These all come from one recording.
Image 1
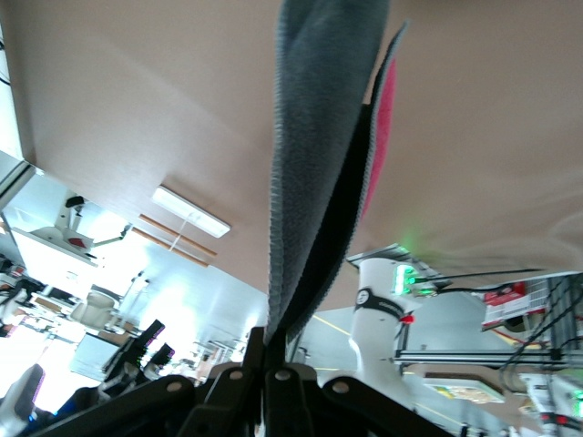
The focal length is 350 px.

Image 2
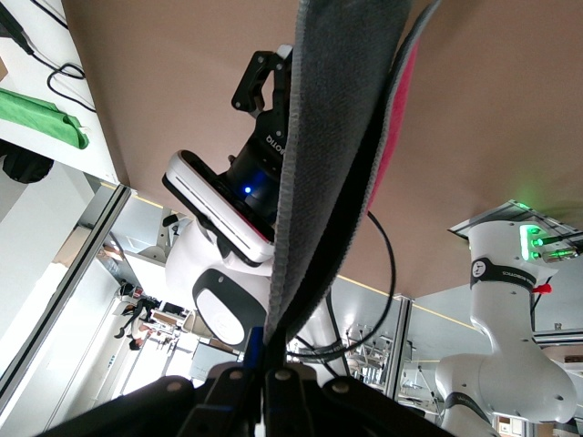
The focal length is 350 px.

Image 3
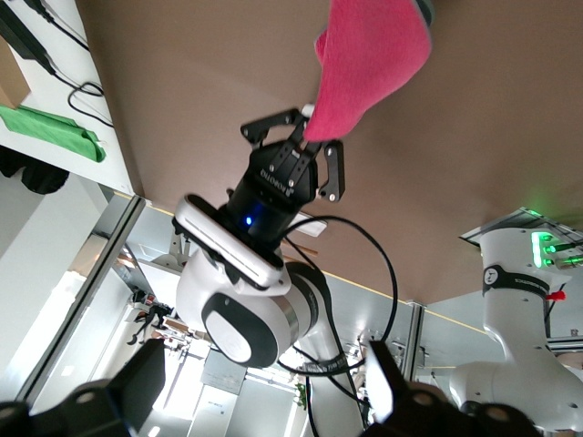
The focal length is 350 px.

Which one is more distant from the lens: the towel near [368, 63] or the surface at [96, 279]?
The surface at [96, 279]
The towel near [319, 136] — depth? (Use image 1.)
0.157 m
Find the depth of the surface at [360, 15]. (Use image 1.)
0.182 m
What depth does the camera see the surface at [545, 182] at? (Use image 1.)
0.578 m
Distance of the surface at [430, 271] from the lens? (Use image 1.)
0.938 m
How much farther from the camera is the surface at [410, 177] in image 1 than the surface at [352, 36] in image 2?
0.504 m
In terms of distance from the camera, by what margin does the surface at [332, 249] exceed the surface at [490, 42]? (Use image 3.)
0.744 m
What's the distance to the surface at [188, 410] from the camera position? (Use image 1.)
0.106 m
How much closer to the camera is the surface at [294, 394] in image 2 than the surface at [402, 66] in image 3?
0.293 m
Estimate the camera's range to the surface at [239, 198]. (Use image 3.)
0.442 m
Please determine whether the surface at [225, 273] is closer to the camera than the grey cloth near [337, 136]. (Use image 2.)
No
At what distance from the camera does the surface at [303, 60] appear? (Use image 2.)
0.149 m
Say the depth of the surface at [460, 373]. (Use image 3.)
0.716 m
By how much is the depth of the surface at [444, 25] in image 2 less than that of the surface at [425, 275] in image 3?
0.705 m
